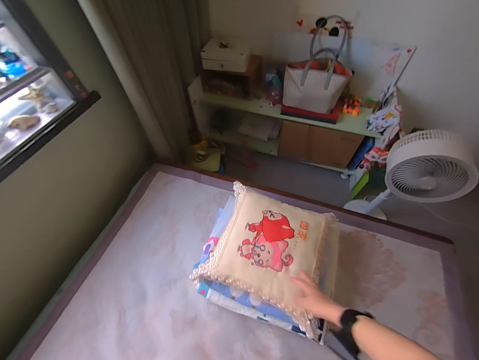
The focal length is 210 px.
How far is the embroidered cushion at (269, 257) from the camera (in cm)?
72.0
